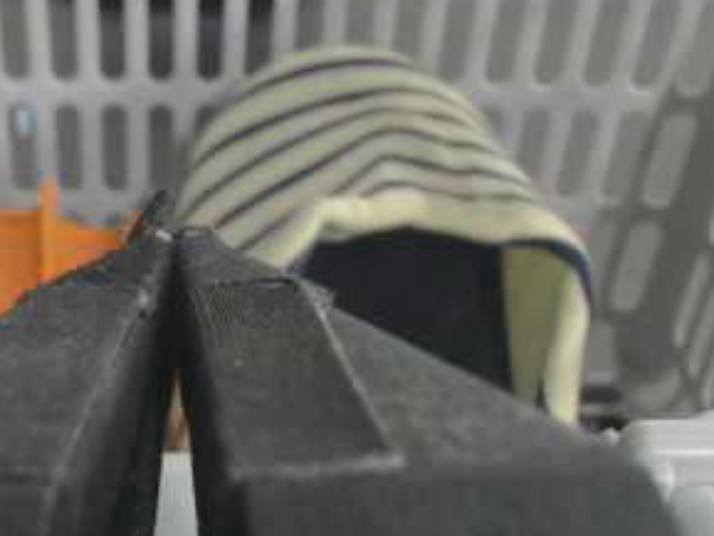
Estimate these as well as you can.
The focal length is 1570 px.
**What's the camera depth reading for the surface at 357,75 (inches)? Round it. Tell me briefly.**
19 inches, roughly.

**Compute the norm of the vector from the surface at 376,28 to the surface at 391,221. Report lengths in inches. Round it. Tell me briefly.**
Somewhere around 5 inches.

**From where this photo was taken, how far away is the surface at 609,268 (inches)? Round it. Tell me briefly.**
Its depth is about 23 inches.

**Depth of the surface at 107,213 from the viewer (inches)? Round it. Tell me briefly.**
Roughly 22 inches.

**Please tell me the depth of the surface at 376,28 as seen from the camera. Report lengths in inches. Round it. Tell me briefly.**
The surface at 376,28 sits about 20 inches away.

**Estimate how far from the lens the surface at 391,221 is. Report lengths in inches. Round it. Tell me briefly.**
Its depth is about 16 inches.

